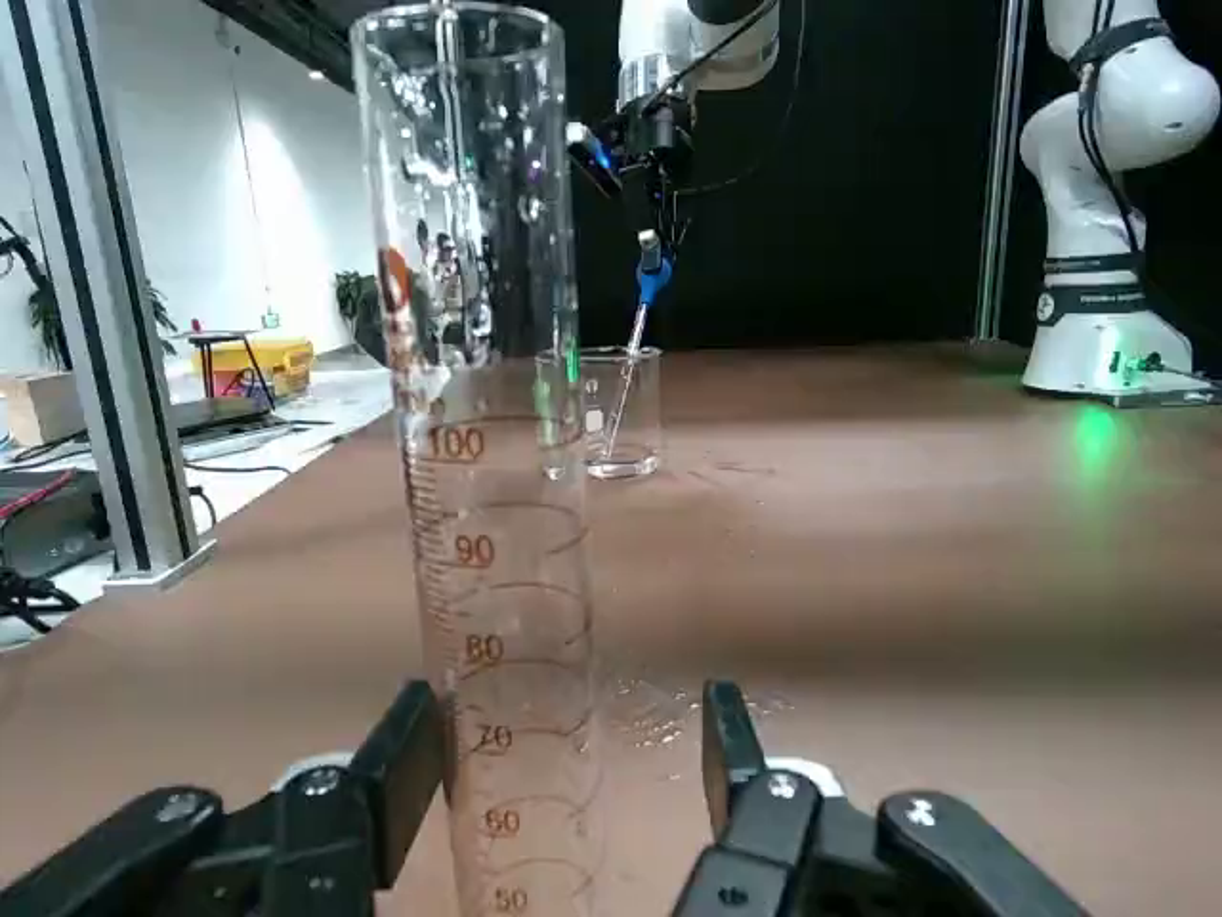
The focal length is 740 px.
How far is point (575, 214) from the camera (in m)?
1.575
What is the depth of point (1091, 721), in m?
0.327
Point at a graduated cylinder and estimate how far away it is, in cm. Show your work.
Pixel: (487, 478)
Endpoints: (403, 469), (587, 449)
Size in pixels = √((587 - 403)² + (469 - 449)²) = 185 px
True size ≈ 3.1 cm
Distance from the camera = focal length × true size / size in pixels = 740 × 3.1 / 185 = 12.4 cm
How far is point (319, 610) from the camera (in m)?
0.471
